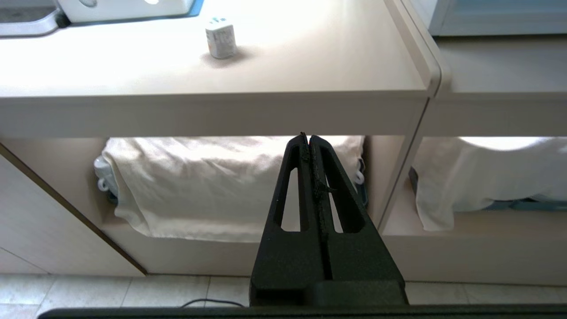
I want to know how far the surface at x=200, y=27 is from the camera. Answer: That's 24.2 in.
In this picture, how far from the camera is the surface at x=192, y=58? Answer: About 20.8 in.
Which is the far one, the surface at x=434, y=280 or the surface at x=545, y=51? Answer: The surface at x=434, y=280 is further.
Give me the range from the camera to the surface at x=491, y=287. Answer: The camera is 41.5 in from the surface at x=491, y=287.
